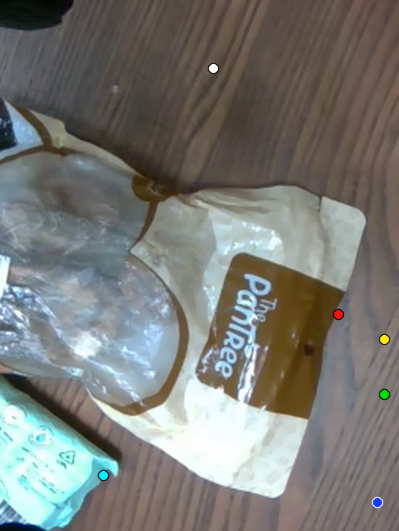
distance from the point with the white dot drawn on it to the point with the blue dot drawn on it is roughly 10 inches
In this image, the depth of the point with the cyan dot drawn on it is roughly 12 inches.
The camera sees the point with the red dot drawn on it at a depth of 11 inches.
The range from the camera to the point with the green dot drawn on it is 11 inches.
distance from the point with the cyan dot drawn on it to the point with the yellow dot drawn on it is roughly 7 inches
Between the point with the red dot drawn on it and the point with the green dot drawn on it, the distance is 2 inches.
